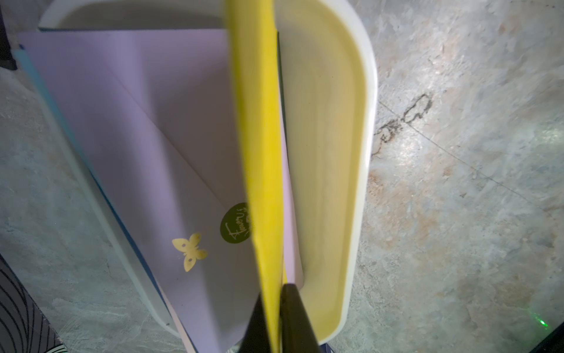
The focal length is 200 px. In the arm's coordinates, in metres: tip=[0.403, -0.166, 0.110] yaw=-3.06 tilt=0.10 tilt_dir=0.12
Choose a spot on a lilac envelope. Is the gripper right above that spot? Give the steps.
Lilac envelope: pixel (137, 122)
Going straight down, the gripper lands at: (288, 182)
Offset right in the image ≈ -0.065 m
Offset up in the image ≈ 0.069 m
Image right, in the arm's axes = (cos(yaw), sin(yaw)) = (cos(-3.06), sin(-3.06)) = (-0.997, -0.082)
Image up, in the arm's axes = (-sin(yaw), cos(yaw)) = (0.082, -0.997)
Move = offset right × image right + offset up × image up = -0.065 × (-0.997, -0.082) + 0.069 × (0.082, -0.997) = (0.070, -0.063) m
Target = tip + move = (0.403, -0.166) + (0.070, -0.063) = (0.473, -0.229) m
Distance to move = √(0.070² + (-0.063)²) = 0.094 m
Lined up (within 0.02 m)? 0.094 ≥ 0.02, so no
